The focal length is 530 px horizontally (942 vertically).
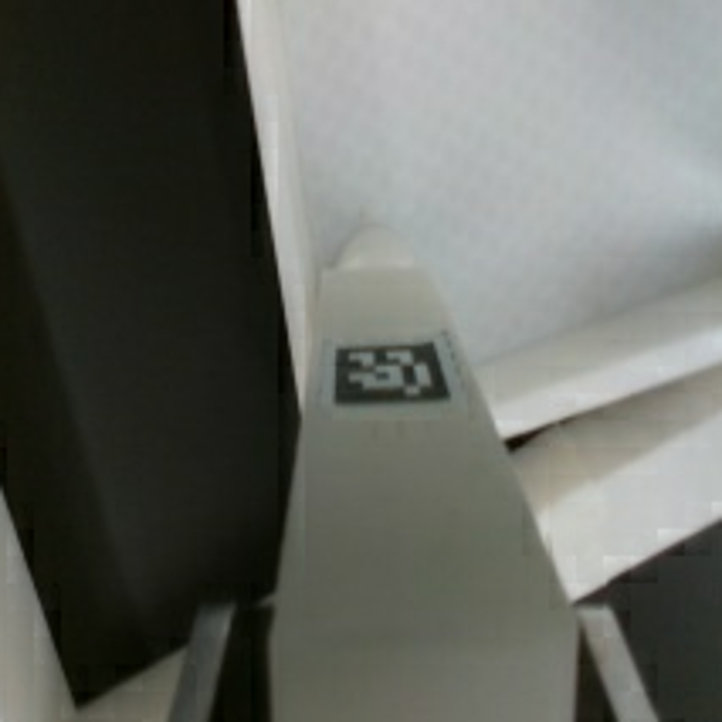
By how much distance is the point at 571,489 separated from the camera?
0.168 m

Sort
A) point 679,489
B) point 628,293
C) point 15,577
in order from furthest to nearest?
1. point 15,577
2. point 628,293
3. point 679,489

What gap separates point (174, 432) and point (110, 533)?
36 millimetres

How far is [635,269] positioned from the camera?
0.185 m

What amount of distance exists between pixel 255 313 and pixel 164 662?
0.294 feet

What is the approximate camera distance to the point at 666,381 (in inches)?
6.96

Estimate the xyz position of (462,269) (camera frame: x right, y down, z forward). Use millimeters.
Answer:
(35, -18, 186)

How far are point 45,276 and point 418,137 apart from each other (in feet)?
0.437

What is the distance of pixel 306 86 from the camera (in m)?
0.178

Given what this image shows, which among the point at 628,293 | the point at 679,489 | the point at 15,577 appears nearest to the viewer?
the point at 679,489

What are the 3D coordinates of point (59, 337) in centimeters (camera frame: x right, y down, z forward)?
(-10.8, -0.5, 19.3)

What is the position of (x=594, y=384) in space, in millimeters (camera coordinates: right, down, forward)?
(78, 4, 178)

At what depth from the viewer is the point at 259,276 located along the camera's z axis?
18.8 cm

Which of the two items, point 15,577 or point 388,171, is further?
point 15,577

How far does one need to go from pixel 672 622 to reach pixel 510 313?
0.318 feet

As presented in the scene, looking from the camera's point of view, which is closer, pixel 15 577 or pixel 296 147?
pixel 296 147

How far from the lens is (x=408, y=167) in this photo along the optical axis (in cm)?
18.1

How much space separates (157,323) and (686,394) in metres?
0.178

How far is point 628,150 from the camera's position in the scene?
17.9 centimetres

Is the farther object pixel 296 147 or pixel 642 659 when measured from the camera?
pixel 642 659

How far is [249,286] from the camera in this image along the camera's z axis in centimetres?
18.9

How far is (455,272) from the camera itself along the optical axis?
0.186 meters

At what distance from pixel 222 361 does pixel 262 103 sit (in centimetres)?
5.9
